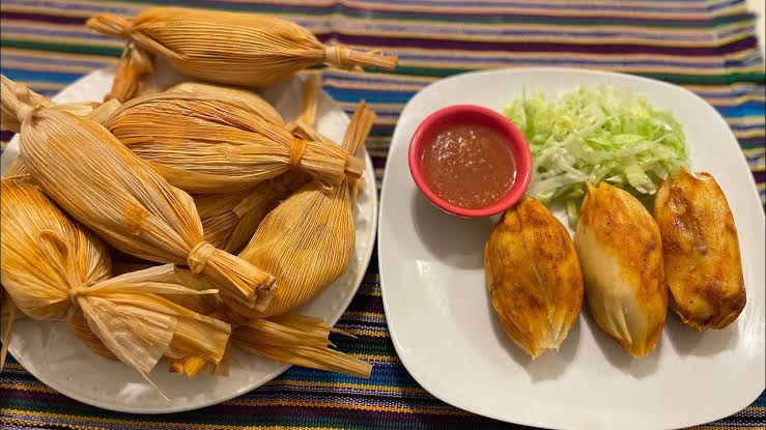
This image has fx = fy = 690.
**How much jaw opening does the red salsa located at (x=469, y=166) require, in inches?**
About 2.4 in.

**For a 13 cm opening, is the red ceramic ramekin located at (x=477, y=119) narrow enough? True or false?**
true

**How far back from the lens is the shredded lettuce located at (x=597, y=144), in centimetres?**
Estimated at 45.2 cm.

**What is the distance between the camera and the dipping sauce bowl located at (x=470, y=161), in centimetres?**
Its depth is about 43.4 cm.

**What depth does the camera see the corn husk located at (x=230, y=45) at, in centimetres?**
Its depth is about 42.9 cm.

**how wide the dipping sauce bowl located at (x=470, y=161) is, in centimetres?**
Just about 7.8 cm.

